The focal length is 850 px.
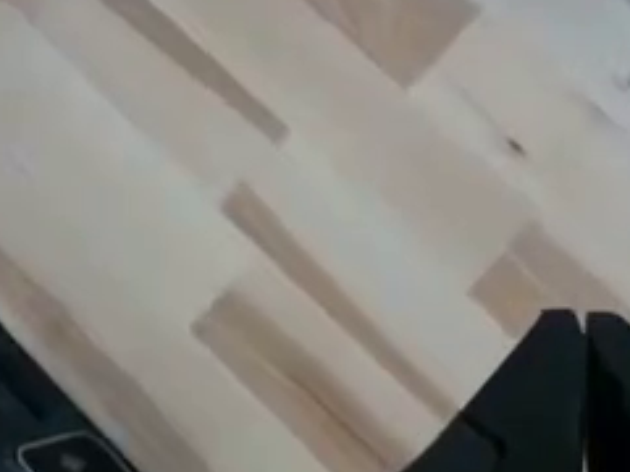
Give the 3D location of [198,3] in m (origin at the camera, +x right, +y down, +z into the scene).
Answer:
(-0.049, -0.101, 0.384)

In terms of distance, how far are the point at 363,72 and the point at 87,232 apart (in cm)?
13.5

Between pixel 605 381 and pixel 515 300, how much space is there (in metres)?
0.249

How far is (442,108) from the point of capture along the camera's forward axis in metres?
0.345

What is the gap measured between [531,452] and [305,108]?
306mm

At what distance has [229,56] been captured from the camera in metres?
0.377

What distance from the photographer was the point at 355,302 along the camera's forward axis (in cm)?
34.7

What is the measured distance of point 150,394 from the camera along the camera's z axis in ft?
1.211

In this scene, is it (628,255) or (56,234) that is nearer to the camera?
(628,255)

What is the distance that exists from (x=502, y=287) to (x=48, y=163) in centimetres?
20.3

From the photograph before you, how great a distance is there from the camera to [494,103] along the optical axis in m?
0.338

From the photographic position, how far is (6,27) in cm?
41.2

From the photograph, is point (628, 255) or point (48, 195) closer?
point (628, 255)

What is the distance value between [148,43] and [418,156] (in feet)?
0.430

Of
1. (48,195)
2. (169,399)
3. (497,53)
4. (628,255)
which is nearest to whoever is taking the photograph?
(628,255)

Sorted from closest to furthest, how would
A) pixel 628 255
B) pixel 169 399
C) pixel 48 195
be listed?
pixel 628 255, pixel 169 399, pixel 48 195

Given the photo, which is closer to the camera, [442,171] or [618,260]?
[618,260]

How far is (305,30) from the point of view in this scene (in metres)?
0.367

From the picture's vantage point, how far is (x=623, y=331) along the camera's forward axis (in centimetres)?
9.4

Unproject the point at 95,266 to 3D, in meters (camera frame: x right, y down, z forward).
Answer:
(-0.088, 0.012, 0.384)

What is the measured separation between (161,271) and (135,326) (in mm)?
25

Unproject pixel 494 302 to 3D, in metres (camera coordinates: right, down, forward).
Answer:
(0.071, 0.026, 0.329)

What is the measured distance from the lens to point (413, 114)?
34.8 cm
